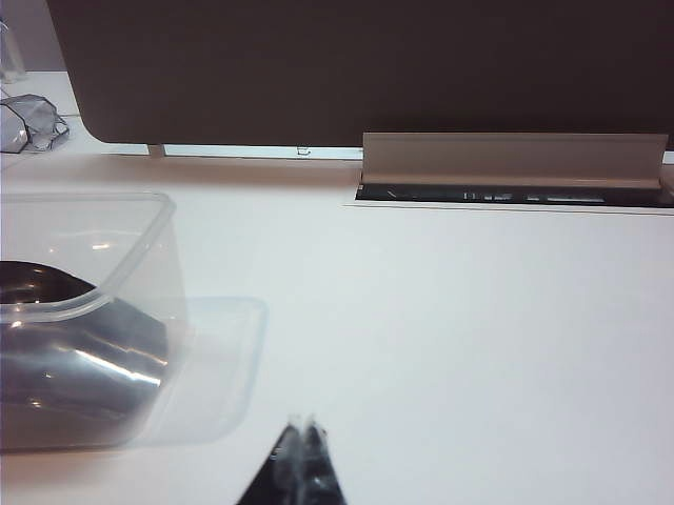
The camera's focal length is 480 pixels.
depth of the box near (x=90, y=305)
=> Roughly 8.8 in
how far is the box near (x=90, y=305) off the gripper centerline, left or right?
=> Left by 4.4 in
Approach-axis distance from fingertips to the shiny bowl near (x=74, y=368), please.
=> Roughly 4.8 in
The shiny bowl near (x=74, y=368) right of the gripper? Write 1 for yes and 0 for no.
=> 0
